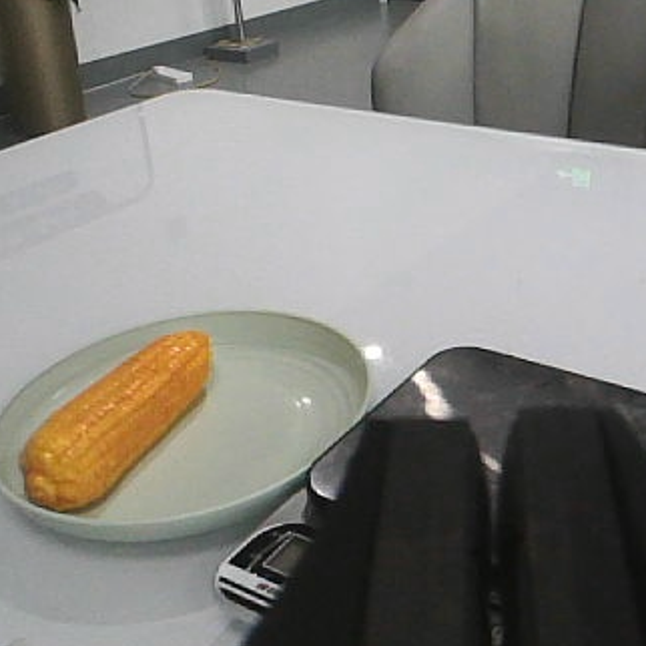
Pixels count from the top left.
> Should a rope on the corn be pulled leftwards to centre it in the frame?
no
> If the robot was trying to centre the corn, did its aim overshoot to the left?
no
